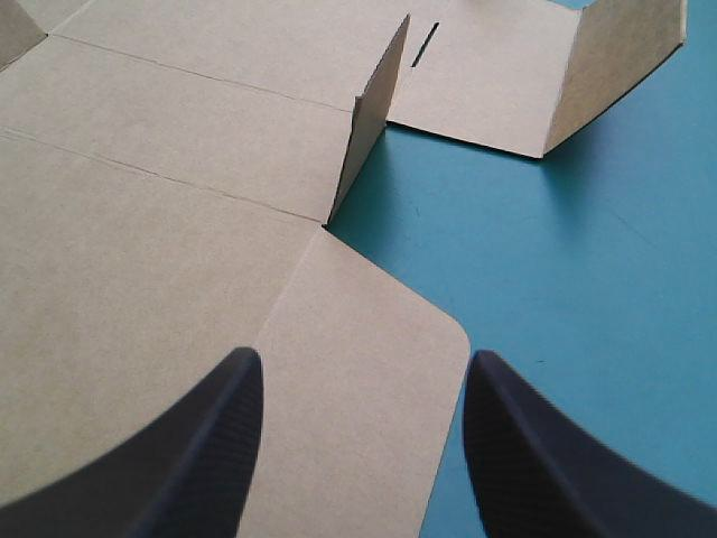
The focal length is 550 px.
Prompt: Is the point at <258, 233> further back in the scene than the point at <273, 397>?
A. Yes B. No
Response: A

Prompt: Is the point at <119, 368> further back in the scene than the point at <318, 241>?
A. Yes B. No
Response: B

Prompt: What distance is the point at <354, 133> from the camera at?
A. 6.5 inches B. 10.8 inches
Response: B

Prompt: I want to know how far the point at <119, 368> is from the point at <318, 241>.
A. 4.7 inches B. 10.0 inches C. 2.2 inches D. 21.6 inches
Response: A

Prompt: How long would a straight line from the point at <518, 332> to the point at <258, 233> be?
A. 5.9 inches B. 9.8 inches
Response: A

Prompt: Where along the depth axis is the point at <689, 350>, counting from the camera?
A. 10.6 inches B. 46.2 inches C. 96.4 inches D. 22.1 inches
Response: A

